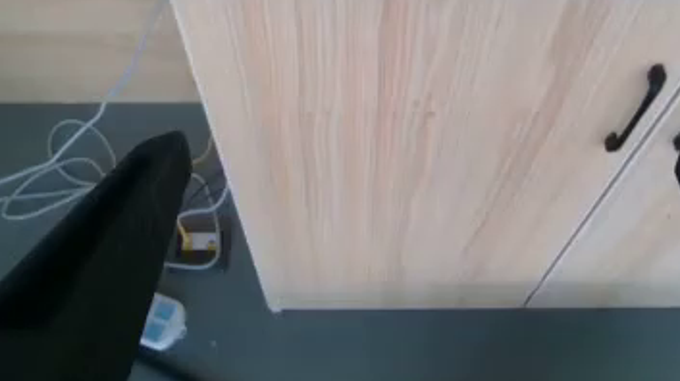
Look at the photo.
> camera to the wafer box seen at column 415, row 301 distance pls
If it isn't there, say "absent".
absent
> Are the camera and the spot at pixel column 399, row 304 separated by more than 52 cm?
Yes
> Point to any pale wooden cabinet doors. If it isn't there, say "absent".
column 432, row 149
